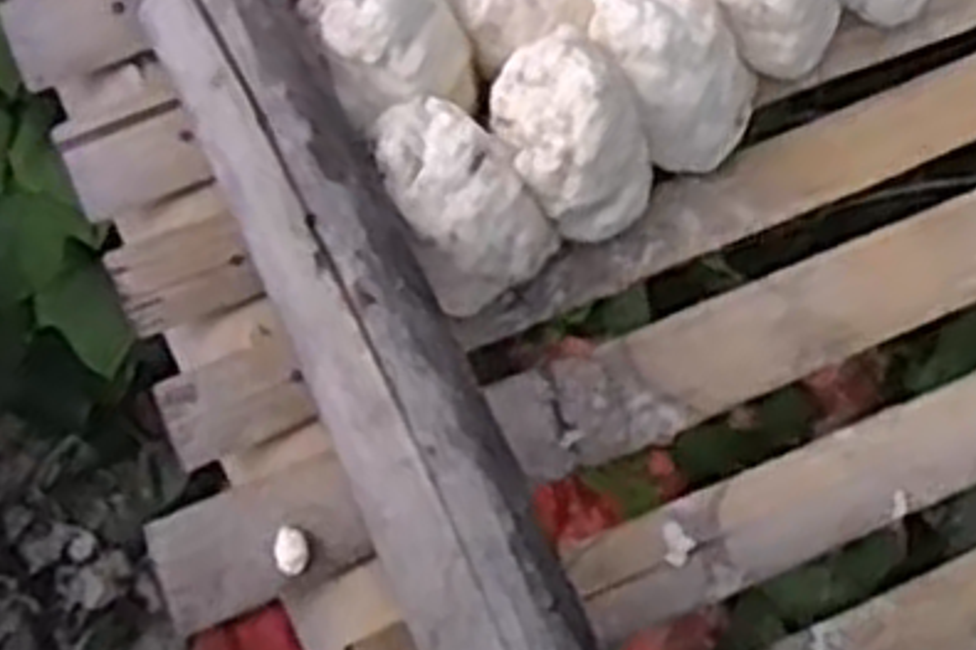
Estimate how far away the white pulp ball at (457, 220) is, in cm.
68.7
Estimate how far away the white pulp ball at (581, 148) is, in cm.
69.8
